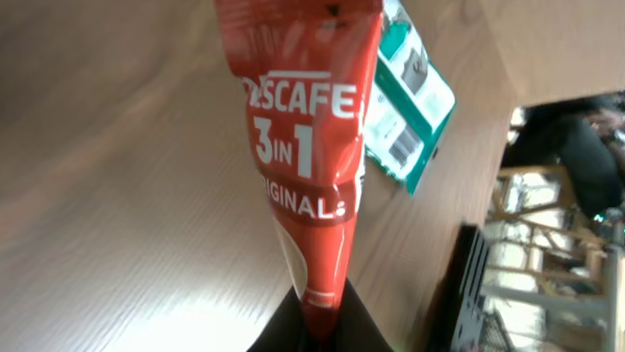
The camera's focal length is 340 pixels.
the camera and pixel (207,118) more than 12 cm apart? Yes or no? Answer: Yes.
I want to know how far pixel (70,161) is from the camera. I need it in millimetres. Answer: It's roughly 176 mm from the lens.
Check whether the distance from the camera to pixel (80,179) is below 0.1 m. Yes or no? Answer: No.
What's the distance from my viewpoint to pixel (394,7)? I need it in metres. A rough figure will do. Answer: Roughly 0.34 m from the viewpoint.
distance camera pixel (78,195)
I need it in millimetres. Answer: That's 178 mm.
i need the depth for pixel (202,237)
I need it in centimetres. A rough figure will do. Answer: About 22 cm from the camera.
